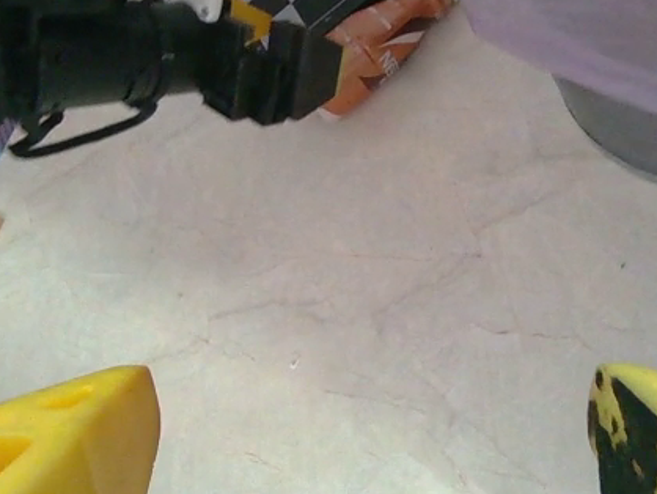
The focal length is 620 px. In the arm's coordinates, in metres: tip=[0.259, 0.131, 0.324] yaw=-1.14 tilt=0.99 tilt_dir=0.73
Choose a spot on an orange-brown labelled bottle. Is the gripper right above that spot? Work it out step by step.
Orange-brown labelled bottle: at (381, 35)
Going straight down, the gripper lands at: (604, 451)
Gap right in the picture ≈ -0.107 m
Gap up in the picture ≈ 0.294 m
Picture right, in the arm's axes = (cos(yaw), sin(yaw)) = (cos(-1.14), sin(-1.14)) = (0.418, -0.909)
Picture up, in the arm's axes = (-sin(yaw), cos(yaw)) = (0.909, 0.418)
Move = gap right × picture right + gap up × picture up = -0.107 × (0.418, -0.909) + 0.294 × (0.909, 0.418) = (0.223, 0.220) m
Target = tip + move = (0.259, 0.131) + (0.223, 0.220) = (0.482, 0.351) m
Length of the move = √(0.223² + 0.220²) = 0.313 m
Lined up (within 0.02 m)? 0.313 ≥ 0.02, so no
